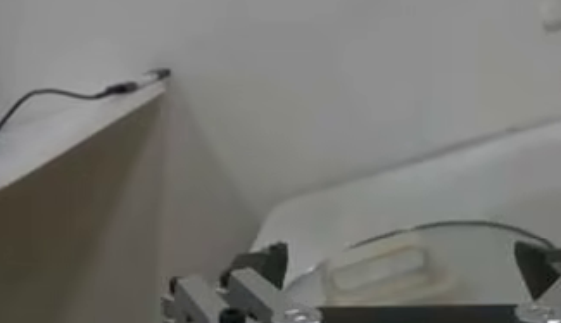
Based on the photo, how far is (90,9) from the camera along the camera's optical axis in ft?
2.506

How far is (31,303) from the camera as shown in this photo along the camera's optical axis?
0.941 m

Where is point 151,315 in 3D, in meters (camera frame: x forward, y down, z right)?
(0.909, 0.228, -0.189)

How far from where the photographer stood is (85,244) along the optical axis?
887 mm

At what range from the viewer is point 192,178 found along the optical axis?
32.23 inches

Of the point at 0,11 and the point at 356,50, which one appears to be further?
the point at 0,11

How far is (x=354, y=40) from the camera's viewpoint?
0.708 meters

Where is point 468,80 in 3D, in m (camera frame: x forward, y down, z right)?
(0.696, -0.103, 0.240)

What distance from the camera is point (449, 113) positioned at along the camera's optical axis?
0.716 m

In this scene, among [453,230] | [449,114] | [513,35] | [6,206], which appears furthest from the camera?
[6,206]

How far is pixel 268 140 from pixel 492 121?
29.9 centimetres

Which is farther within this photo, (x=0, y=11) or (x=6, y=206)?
(x=6, y=206)

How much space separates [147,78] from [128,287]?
32.9cm

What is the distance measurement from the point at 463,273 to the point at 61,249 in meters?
0.637

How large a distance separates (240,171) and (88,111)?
0.709 feet

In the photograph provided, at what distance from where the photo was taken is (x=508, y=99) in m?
0.694

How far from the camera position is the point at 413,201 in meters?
0.632

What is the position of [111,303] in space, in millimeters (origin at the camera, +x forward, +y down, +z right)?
(914, 210, -247)

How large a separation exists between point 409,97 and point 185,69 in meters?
0.295

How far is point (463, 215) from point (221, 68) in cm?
36.9

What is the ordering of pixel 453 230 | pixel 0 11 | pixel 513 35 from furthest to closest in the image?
pixel 0 11
pixel 513 35
pixel 453 230

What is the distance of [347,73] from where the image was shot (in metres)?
0.724
